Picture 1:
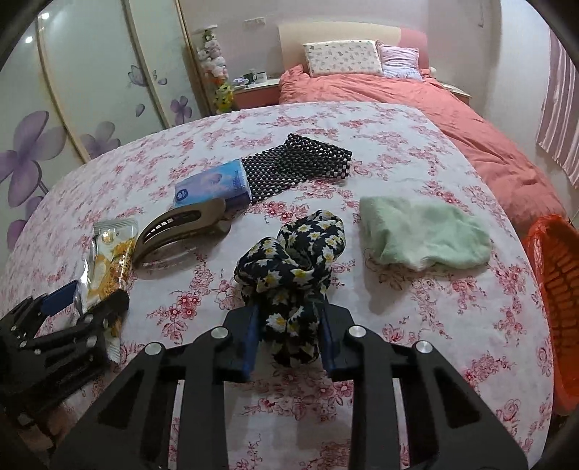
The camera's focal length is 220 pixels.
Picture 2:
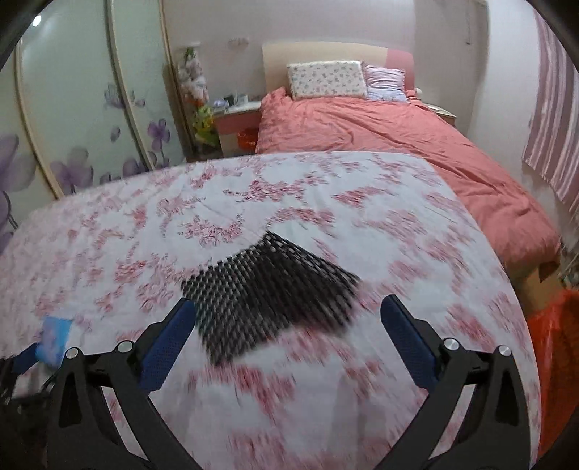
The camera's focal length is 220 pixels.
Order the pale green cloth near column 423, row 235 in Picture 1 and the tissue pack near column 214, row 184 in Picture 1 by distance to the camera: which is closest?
The pale green cloth.
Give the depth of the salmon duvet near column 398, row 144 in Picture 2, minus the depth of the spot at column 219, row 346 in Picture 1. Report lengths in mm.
868 millimeters.
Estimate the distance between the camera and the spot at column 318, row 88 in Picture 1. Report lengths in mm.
Around 1242 millimeters.
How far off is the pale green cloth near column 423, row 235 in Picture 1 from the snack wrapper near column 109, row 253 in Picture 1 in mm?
Around 269 millimeters.
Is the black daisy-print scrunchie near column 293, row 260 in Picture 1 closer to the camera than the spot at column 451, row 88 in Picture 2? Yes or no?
Yes.
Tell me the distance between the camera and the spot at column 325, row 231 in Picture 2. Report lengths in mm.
Around 200 millimeters.
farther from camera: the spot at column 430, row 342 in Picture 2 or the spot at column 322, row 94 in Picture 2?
The spot at column 322, row 94 in Picture 2.
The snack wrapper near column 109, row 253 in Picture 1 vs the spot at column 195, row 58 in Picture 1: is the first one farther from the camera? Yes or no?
No.
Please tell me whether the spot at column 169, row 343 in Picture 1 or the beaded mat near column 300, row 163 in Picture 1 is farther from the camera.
The beaded mat near column 300, row 163 in Picture 1.
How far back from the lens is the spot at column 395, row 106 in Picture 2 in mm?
Around 1449 millimeters.
